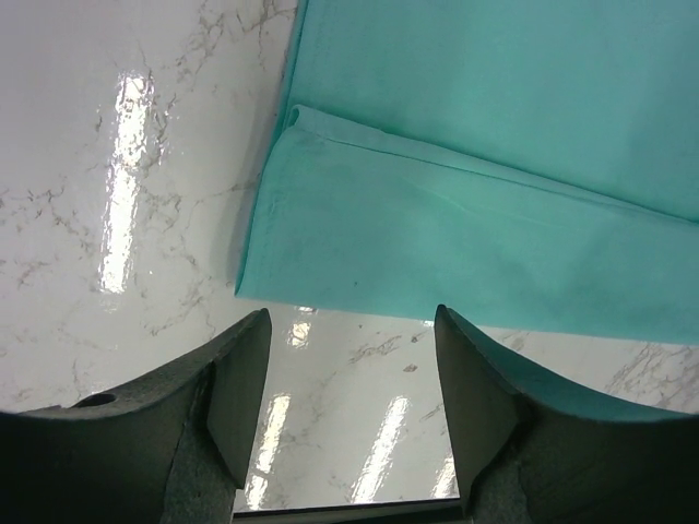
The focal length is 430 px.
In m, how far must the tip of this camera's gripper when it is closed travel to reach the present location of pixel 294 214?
0.104

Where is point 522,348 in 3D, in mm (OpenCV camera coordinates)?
(134, 69, 343)

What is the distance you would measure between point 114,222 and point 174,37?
0.093 meters

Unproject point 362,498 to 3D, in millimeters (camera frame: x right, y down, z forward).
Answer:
(5, 197, 356)

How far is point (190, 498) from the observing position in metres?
0.078

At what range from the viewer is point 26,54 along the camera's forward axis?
0.178 m

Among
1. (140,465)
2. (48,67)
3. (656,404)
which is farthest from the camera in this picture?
(656,404)

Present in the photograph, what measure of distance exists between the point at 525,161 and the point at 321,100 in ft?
0.457

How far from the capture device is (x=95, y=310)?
22.8 cm

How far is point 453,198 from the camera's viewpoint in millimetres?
268

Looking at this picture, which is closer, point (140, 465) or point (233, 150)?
point (140, 465)

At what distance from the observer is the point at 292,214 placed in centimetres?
23.7

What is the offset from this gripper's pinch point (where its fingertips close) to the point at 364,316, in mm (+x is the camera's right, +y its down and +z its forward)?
(7, 16, 133)

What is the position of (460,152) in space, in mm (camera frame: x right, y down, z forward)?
(63, -67, 257)

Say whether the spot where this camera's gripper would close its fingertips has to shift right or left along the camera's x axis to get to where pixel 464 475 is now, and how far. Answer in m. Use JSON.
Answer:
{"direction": "right", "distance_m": 0.030}

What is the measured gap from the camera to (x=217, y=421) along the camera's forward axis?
0.091 metres

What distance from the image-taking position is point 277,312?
262 mm

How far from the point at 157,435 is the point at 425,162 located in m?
0.218

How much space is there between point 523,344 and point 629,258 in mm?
109

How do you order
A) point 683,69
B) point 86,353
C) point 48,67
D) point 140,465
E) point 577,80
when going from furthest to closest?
point 683,69 > point 577,80 > point 86,353 > point 48,67 > point 140,465

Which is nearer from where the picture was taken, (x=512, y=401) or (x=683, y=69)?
(x=512, y=401)

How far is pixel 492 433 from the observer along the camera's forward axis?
86 mm

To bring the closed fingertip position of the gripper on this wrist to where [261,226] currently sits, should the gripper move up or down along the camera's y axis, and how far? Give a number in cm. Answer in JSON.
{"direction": "up", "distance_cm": 3.9}

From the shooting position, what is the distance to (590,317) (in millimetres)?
353

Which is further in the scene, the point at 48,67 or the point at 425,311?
the point at 425,311

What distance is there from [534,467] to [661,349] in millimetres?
433

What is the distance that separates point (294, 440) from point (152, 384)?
0.816ft
